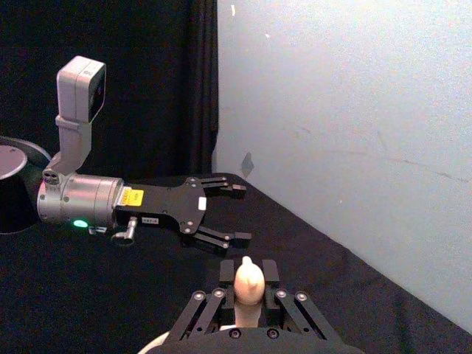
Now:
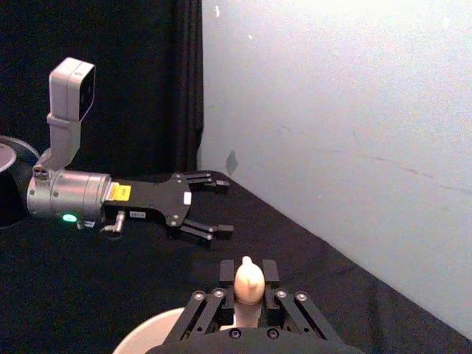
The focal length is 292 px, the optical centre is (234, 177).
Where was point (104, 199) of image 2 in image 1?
[115, 204]
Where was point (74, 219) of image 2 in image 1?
[85, 225]
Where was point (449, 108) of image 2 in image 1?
out of view
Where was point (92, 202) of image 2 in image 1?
[103, 207]
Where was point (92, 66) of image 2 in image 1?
[102, 64]
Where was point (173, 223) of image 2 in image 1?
[187, 230]
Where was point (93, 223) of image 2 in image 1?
[105, 228]
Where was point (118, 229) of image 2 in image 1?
[129, 236]
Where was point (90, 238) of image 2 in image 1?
[101, 245]
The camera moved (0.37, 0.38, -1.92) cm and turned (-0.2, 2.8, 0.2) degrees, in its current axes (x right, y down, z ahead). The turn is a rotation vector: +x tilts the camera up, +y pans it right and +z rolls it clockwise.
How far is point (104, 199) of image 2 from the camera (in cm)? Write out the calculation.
Same point in image 1: (115, 204)
Lens distortion: small
Without the rotation = (115, 204) rotated by (0.2, -2.8, -0.2) degrees = (98, 204)
Shift in x = 98 - 104 = -6 px, too small to triangulate
Estimated depth: about 32.1 cm
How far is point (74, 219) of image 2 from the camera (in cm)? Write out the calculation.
Same point in image 1: (85, 225)
Lens distortion: small
Without the rotation = (85, 225) rotated by (0.2, -2.8, -0.2) degrees = (67, 226)
Shift in x = 67 - 74 = -7 px, too small to triangulate
Estimated depth: about 32.1 cm
